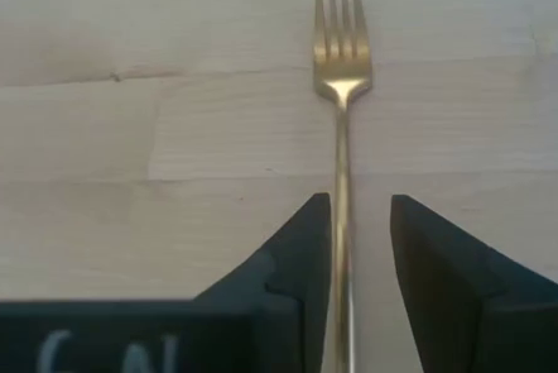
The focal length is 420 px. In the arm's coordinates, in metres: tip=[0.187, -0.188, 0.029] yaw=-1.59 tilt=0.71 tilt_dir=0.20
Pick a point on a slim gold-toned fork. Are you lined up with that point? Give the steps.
Slim gold-toned fork: at (341, 68)
Going straight down, the gripper lands at: (382, 234)
Gap right in the image ≈ -0.013 m
Gap up in the image ≈ 0.063 m
Image right, in the arm's axes = (cos(yaw), sin(yaw)) = (cos(-1.59), sin(-1.59)) = (-0.019, -1.000)
Image up, in the arm's axes = (-sin(yaw), cos(yaw)) = (1.000, -0.019)
Move = gap right × image right + gap up × image up = -0.013 × (-0.019, -1.000) + 0.063 × (1.000, -0.019) = (0.063, 0.012) m
New position = tip + move = (0.187, -0.188) + (0.063, 0.012) = (0.250, -0.176) m
Distance to move = √(0.063² + 0.012²) = 0.064 m
Lined up (within 0.02 m)? 0.064 ≥ 0.02, so no
